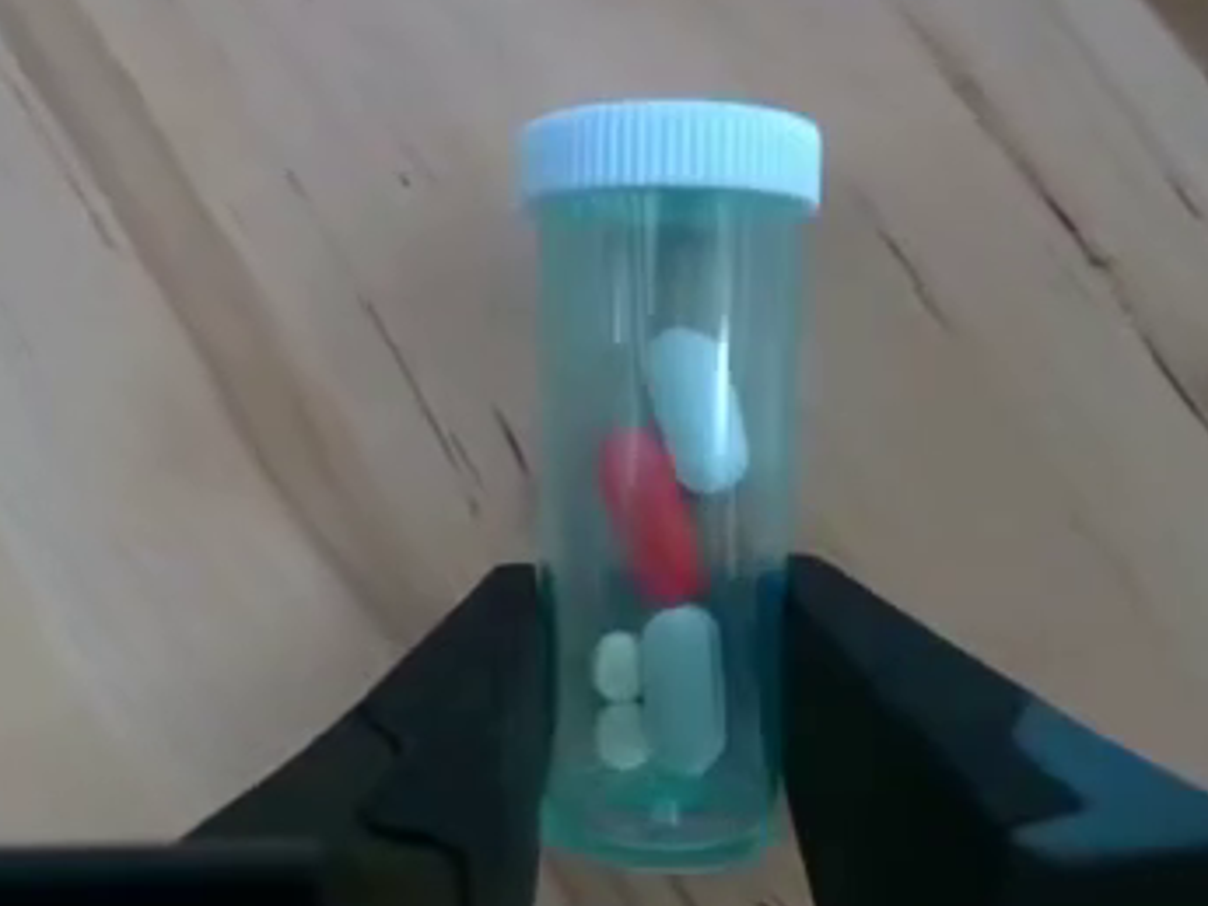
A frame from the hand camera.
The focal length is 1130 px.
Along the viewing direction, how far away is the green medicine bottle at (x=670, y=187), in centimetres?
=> approximately 8.9 centimetres
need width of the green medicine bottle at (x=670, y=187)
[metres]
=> approximately 0.022 metres
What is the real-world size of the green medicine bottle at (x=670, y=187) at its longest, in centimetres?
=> approximately 6.2 centimetres
